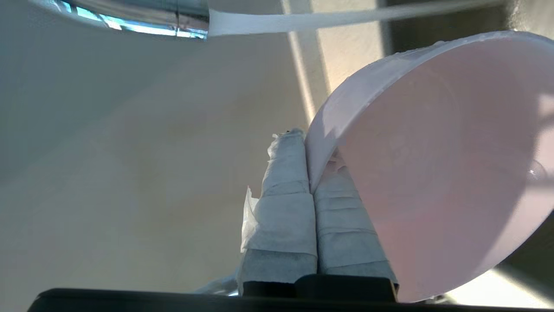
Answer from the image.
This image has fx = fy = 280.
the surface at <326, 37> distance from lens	17.1 inches
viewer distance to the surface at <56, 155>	16.5 inches
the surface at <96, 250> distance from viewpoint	18.0 inches
